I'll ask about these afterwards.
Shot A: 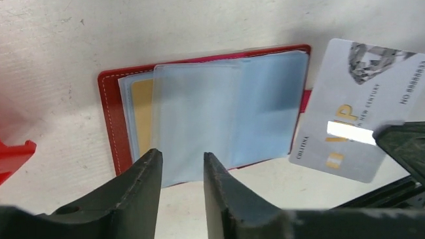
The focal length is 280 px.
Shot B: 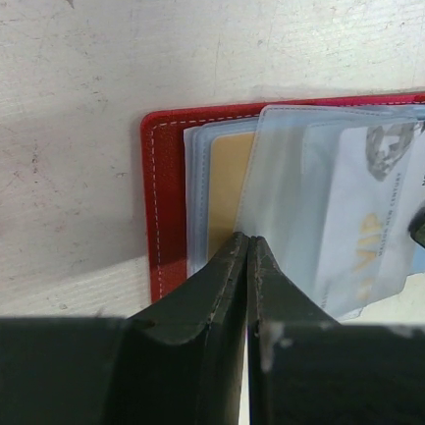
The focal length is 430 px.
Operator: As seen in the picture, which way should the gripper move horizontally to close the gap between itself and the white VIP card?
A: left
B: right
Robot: B
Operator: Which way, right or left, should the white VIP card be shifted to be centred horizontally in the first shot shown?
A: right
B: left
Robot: B
